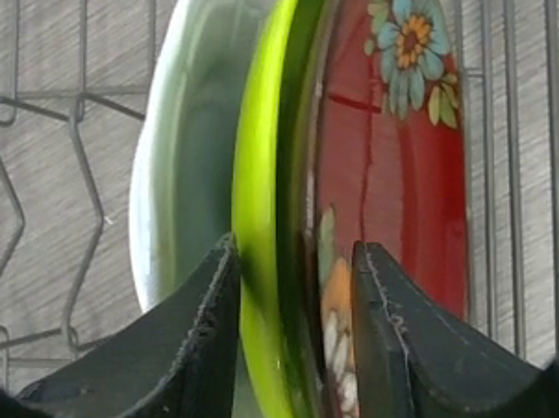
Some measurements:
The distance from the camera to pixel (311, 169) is 6.3 in.
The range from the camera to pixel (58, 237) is 12.5 in.
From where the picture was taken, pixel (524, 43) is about 11.0 in away.
